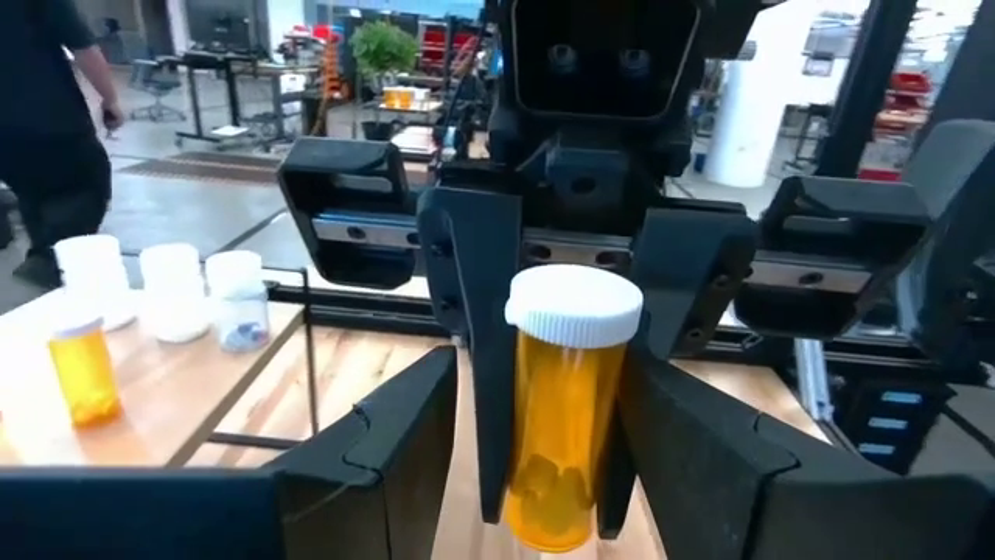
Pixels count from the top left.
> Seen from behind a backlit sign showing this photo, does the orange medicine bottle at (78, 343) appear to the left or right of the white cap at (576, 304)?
right
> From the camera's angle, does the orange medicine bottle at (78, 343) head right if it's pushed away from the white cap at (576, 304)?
no
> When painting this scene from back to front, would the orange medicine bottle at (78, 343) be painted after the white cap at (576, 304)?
no
